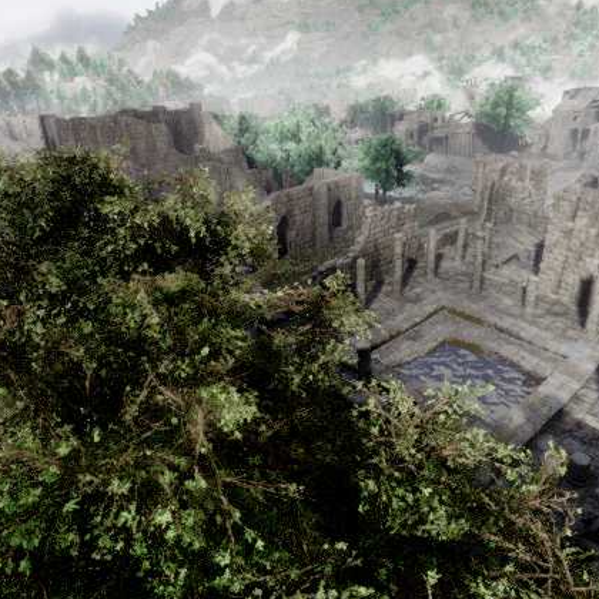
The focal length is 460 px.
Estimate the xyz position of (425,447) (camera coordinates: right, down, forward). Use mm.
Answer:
(1840, 2131, 6575)

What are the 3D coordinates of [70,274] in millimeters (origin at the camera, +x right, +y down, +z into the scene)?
(-6362, -726, 13306)

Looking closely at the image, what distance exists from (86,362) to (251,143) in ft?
230

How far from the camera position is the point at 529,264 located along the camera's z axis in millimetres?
31877

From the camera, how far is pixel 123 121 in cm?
4750

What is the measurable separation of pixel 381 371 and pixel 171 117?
51.8m

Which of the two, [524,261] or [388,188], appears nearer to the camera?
[524,261]

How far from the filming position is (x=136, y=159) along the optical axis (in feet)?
164

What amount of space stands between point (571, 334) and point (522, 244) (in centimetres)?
1333

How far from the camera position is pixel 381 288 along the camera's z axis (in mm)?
29717

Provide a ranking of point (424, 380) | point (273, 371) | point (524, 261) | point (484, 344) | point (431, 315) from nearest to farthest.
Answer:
1. point (273, 371)
2. point (424, 380)
3. point (484, 344)
4. point (431, 315)
5. point (524, 261)

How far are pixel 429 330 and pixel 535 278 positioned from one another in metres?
6.68

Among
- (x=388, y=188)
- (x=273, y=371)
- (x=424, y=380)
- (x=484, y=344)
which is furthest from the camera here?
(x=388, y=188)

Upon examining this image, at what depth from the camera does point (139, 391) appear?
24.6 ft

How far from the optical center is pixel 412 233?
1266 inches

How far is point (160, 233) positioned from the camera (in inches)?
532

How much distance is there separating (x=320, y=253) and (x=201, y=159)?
72.7 ft

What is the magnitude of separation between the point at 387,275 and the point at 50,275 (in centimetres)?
2243

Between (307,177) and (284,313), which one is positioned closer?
(284,313)

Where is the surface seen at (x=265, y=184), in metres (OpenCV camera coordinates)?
(-3.92, -13.84, 54.74)

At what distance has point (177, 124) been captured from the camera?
200ft

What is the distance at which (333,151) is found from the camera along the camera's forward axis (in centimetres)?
5216

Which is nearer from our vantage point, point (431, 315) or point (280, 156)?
point (431, 315)
